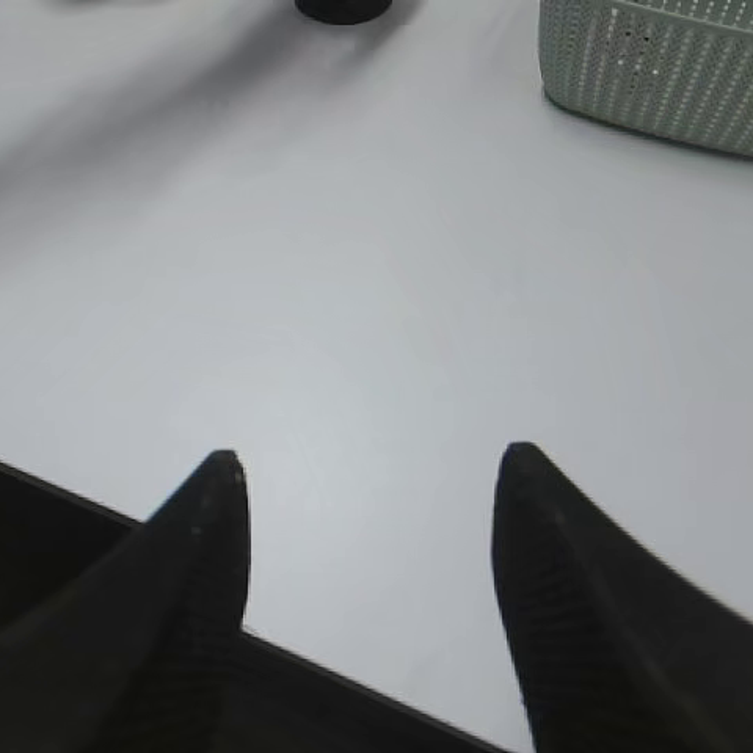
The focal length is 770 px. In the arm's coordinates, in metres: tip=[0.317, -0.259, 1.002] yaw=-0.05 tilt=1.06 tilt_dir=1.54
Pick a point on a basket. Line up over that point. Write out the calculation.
Basket: pixel (708, 54)
Spot straight below the gripper: (387, 745)
Gap right in the image ≈ 0.184 m
Gap up in the image ≈ 0.326 m
Image right, in the arm's axes = (cos(yaw), sin(yaw)) = (cos(-0.05), sin(-0.05)) = (0.999, -0.050)
Image up, in the arm's axes = (-sin(yaw), cos(yaw)) = (0.050, 0.999)
Move = gap right · image right + gap up · image up = 0.184 · (0.999, -0.050) + 0.326 · (0.050, 0.999) = (0.200, 0.316) m
New position = tip + move = (0.317, -0.259) + (0.200, 0.316) = (0.517, 0.057) m
Length of the move = √(0.200² + 0.316²) = 0.374 m
Lined up already (within 0.02 m)? 0.374 ≥ 0.02, so no
